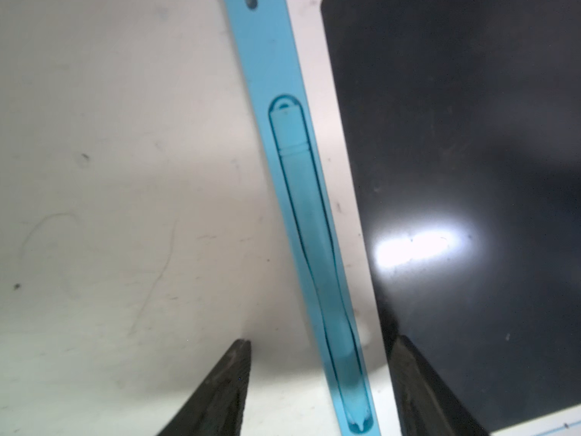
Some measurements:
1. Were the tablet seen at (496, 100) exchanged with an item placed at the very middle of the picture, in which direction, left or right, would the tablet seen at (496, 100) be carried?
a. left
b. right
a
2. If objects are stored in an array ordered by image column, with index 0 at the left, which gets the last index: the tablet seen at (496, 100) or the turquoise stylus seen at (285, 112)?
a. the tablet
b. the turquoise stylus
a
